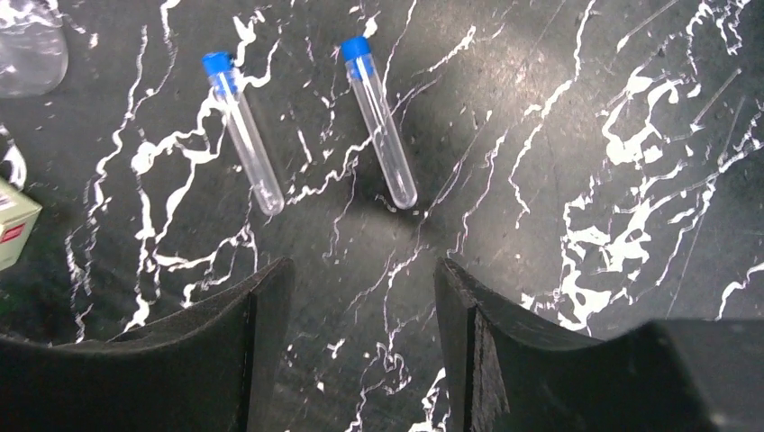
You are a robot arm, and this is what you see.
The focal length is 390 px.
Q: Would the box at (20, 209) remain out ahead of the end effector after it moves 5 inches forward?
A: No.
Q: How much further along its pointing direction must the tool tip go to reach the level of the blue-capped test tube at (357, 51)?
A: About 0.090 metres.
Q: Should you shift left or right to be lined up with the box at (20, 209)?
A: From what I can see, left.
